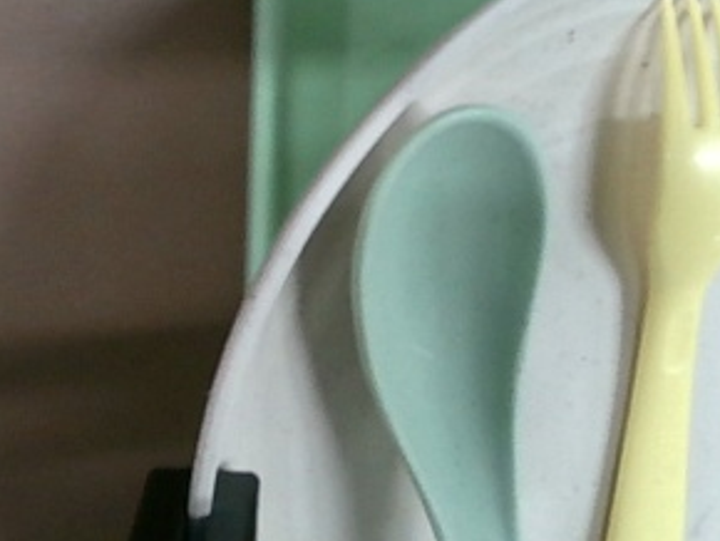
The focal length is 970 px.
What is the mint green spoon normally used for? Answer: Scooping and eating food
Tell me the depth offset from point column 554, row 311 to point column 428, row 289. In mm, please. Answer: -37 mm
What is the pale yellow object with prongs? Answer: It is a yellow fork.
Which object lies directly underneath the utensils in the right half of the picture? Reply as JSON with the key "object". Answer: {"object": "plate"}
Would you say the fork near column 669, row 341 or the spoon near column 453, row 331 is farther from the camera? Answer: the fork
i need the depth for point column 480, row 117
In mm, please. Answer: 162 mm
